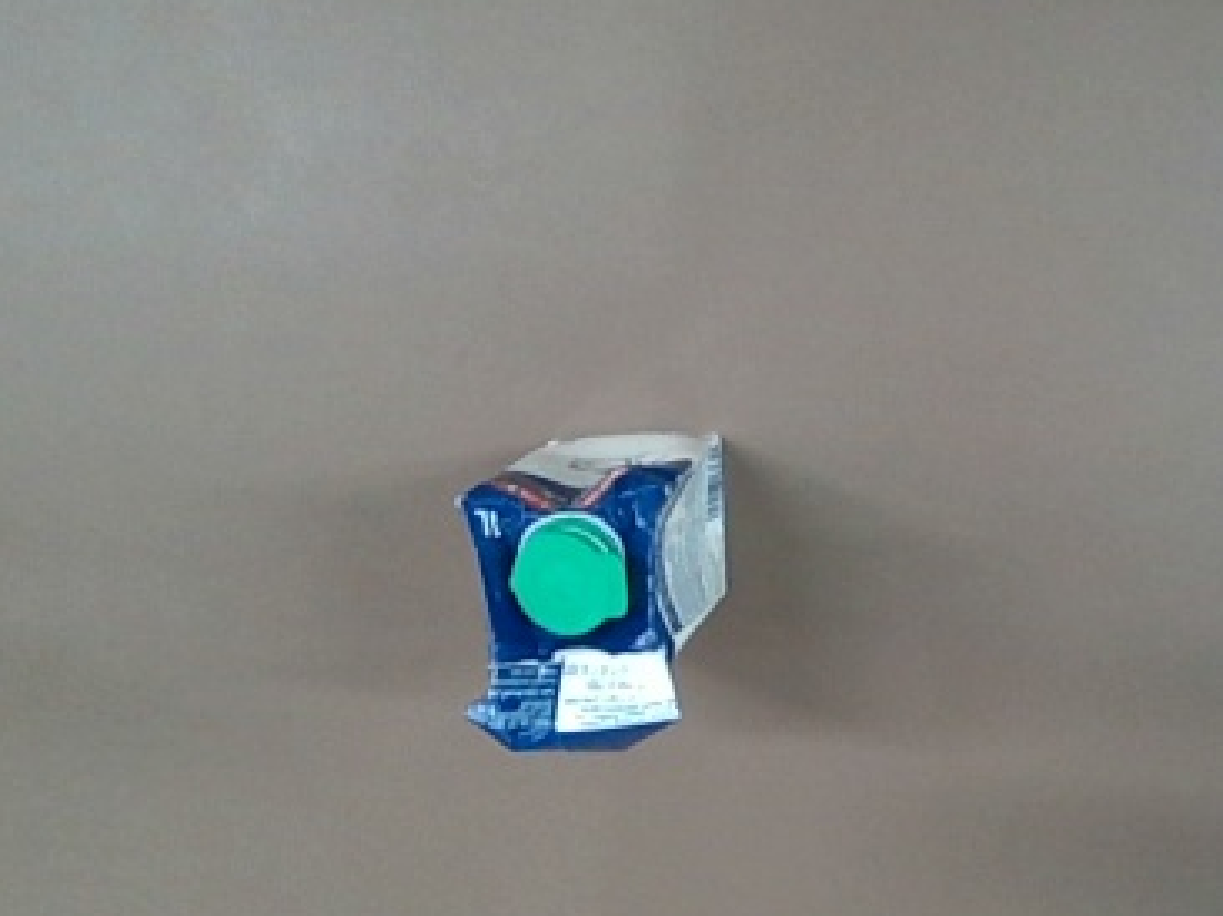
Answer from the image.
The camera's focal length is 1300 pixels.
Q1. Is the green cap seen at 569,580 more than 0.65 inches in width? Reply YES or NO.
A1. YES

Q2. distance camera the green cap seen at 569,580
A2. It's roughly 362 millimeters from the lens.

